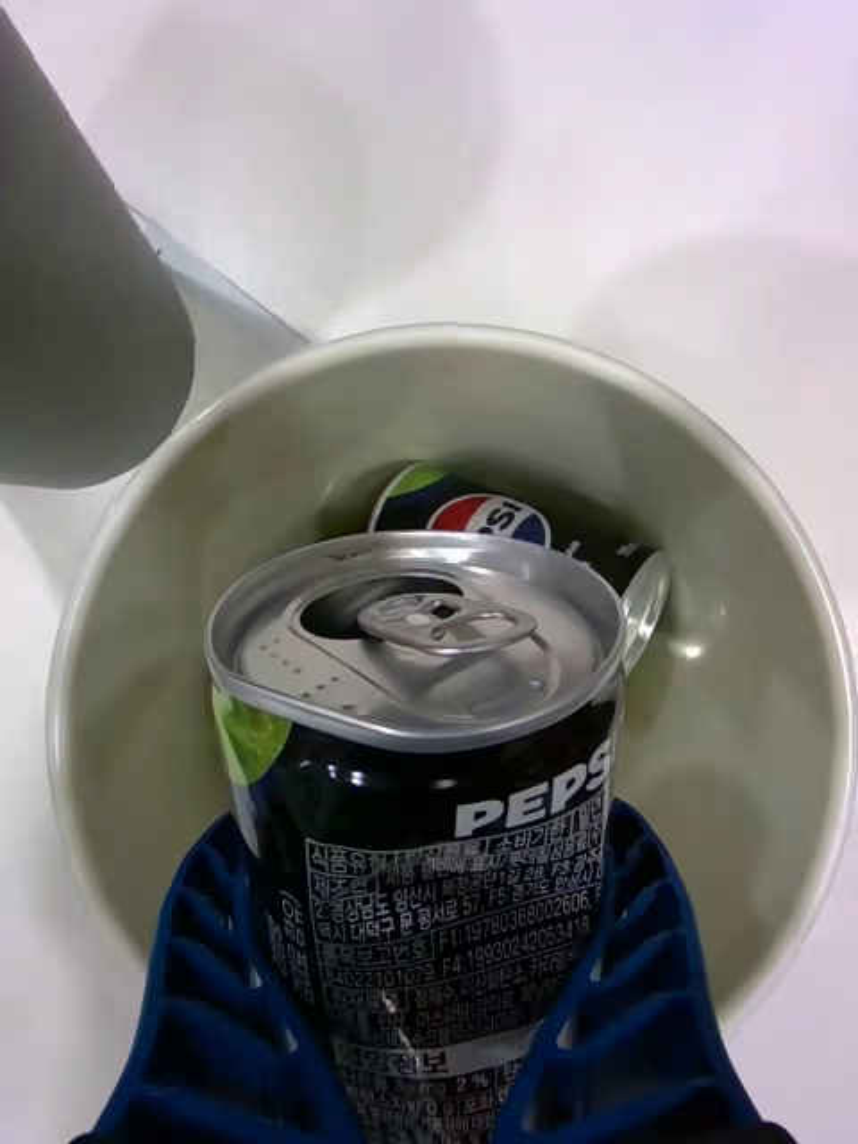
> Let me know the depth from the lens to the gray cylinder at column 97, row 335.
293 millimetres
